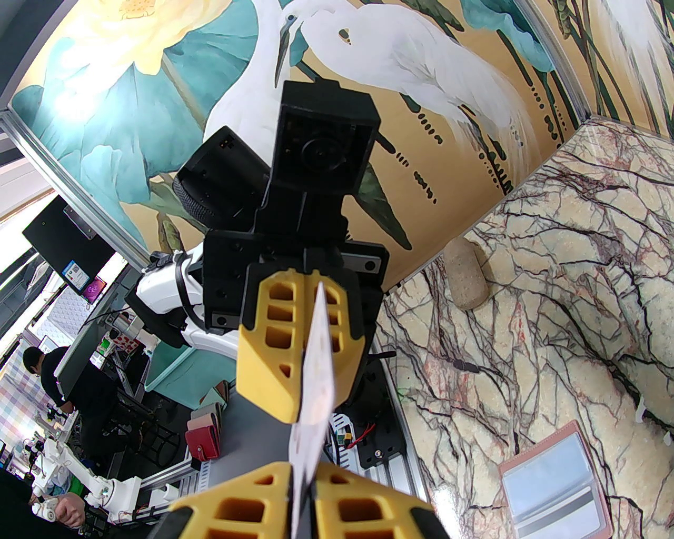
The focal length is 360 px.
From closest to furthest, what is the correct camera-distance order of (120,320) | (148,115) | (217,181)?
(217,181) → (148,115) → (120,320)

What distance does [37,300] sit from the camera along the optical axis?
12.035 feet

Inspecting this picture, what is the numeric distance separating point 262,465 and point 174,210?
1.717 feet

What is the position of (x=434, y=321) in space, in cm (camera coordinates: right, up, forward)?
(21.3, -8.0, 55.0)

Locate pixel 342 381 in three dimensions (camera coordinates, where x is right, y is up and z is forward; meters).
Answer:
(0.016, -0.045, 0.141)

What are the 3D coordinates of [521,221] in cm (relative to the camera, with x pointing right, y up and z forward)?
(38.5, 9.0, 53.4)

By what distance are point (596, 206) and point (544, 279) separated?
17.2 cm

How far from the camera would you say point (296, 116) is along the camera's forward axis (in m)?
0.134

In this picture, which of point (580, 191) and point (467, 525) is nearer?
point (467, 525)

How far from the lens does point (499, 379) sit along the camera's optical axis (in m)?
0.387

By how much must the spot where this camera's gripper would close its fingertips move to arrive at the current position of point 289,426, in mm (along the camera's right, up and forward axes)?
(-30, -239, 528)

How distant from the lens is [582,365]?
0.300 meters

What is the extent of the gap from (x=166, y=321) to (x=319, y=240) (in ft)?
1.124

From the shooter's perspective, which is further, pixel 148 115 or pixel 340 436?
pixel 148 115

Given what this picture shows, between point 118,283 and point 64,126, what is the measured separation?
1.308 feet

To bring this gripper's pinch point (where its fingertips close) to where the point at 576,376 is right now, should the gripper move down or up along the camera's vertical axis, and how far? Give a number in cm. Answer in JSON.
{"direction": "down", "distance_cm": 7.2}

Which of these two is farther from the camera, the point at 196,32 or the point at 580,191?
the point at 196,32

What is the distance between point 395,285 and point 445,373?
27.7cm

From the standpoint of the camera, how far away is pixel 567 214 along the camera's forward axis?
45.2 centimetres

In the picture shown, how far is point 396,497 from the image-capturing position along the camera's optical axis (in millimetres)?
63

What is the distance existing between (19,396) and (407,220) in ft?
13.755

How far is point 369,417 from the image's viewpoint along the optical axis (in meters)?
0.482

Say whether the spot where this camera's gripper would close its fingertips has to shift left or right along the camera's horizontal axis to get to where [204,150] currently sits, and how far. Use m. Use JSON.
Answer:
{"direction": "left", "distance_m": 0.071}

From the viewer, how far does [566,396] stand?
29.4cm

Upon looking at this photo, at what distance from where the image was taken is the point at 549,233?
0.464m

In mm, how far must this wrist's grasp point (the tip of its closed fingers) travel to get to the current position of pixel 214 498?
34

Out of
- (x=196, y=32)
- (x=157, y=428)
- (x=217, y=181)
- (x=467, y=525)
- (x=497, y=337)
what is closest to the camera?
(x=217, y=181)
